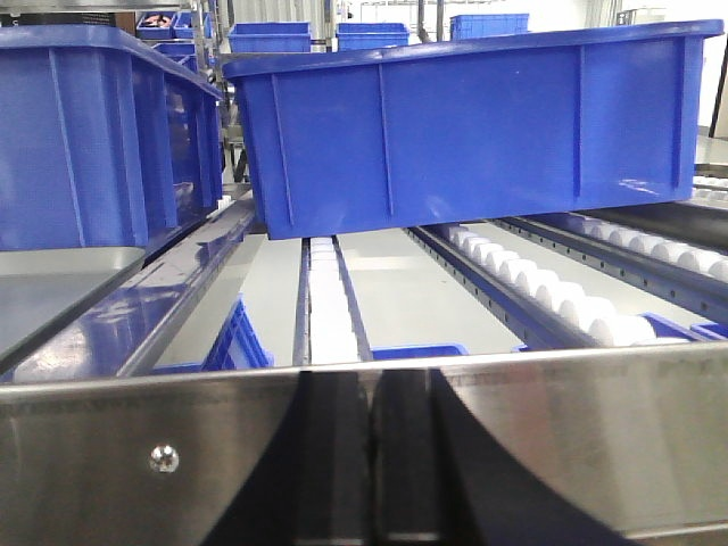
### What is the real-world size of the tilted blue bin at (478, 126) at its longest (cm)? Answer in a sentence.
The span of the tilted blue bin at (478, 126) along its longest direction is 43.8 centimetres.

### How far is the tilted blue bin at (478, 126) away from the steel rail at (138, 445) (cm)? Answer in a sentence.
The distance from the tilted blue bin at (478, 126) to the steel rail at (138, 445) is 45.8 centimetres.

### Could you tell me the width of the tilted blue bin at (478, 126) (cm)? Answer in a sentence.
The tilted blue bin at (478, 126) is approximately 16.9 centimetres in width.

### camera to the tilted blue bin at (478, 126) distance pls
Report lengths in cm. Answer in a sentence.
From where the picture was taken, the tilted blue bin at (478, 126) is about 54.8 centimetres away.

